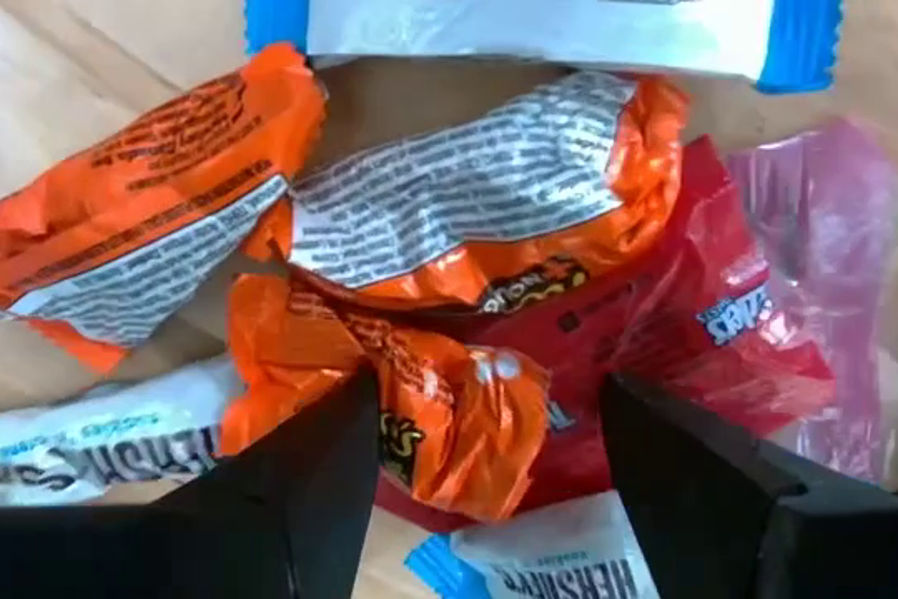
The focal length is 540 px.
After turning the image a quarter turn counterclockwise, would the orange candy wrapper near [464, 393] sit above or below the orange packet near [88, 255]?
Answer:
Above.
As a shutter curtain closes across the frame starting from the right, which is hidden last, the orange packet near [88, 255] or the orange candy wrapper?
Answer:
The orange packet.
